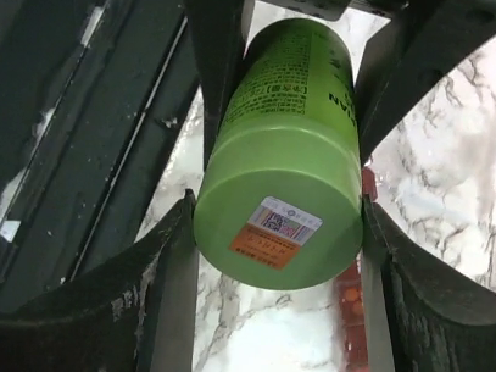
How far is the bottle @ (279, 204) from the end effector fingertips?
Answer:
0.8 in
